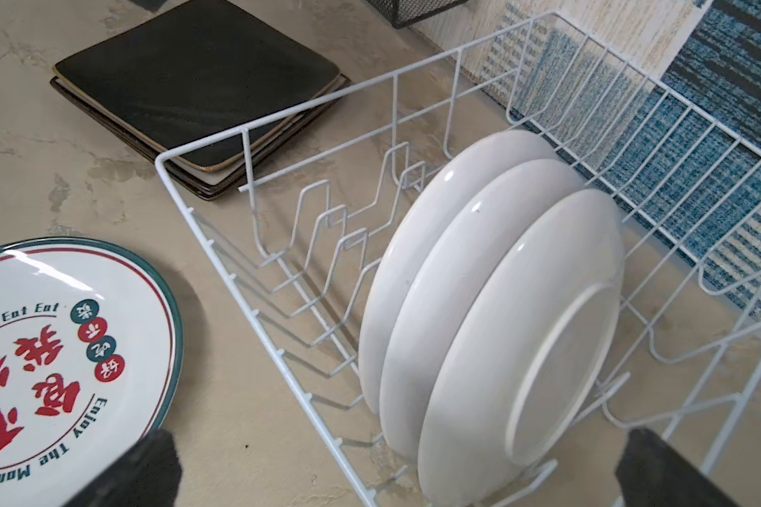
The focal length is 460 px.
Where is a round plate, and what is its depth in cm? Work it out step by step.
Location: (482, 234)
Opposite edges: (382, 422), (542, 159)
Span in the image = √((542 − 382)² + (422 − 159)²) = 308 px
True span ≈ 15.7 cm
Depth = focal length × true span ÷ span in the image = 460 × 15.7 ÷ 308 = 23.4 cm
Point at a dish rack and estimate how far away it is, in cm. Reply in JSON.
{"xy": [733, 231], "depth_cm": 45.9}
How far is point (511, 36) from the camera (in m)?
0.57
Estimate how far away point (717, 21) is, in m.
0.41
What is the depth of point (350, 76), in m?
0.57
